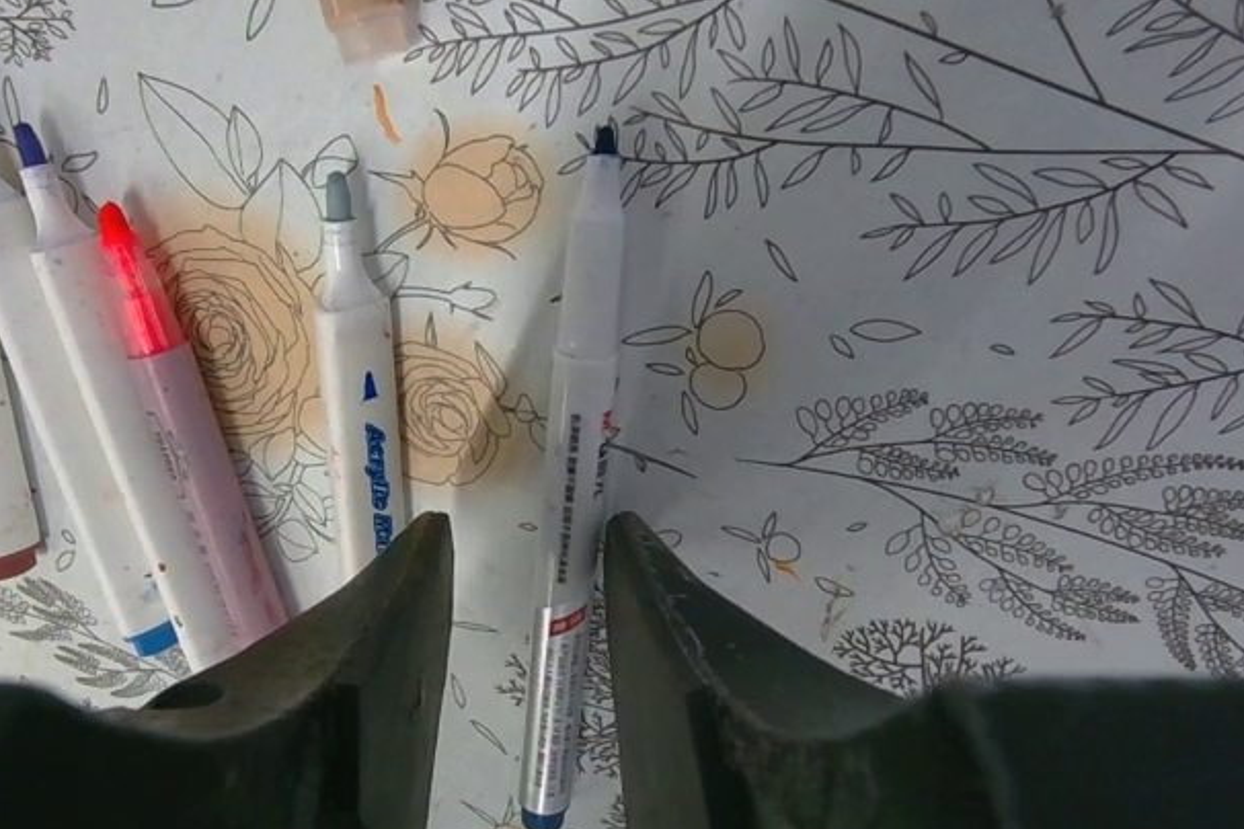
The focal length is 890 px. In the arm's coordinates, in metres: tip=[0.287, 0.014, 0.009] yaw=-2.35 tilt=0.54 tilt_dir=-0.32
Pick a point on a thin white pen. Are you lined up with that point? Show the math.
Thin white pen: pixel (577, 411)
Going straight down, the gripper lands at: (531, 517)
Offset right in the picture ≈ 0.007 m
Offset up in the picture ≈ 0.021 m
Picture right, in the arm's axes = (cos(yaw), sin(yaw)) = (cos(-2.35), sin(-2.35)) = (-0.703, -0.711)
Picture up, in the arm's axes = (-sin(yaw), cos(yaw)) = (0.711, -0.703)
Move = offset right × picture right + offset up × picture up = 0.007 × (-0.703, -0.711) + 0.021 × (0.711, -0.703) = (0.010, -0.020) m
New position = tip + move = (0.287, 0.014) + (0.010, -0.020) = (0.297, -0.006) m
Distance to move = √(0.010² + (-0.020)²) = 0.022 m
Lined up (within 0.02 m)? 0.022 ≥ 0.02, so no
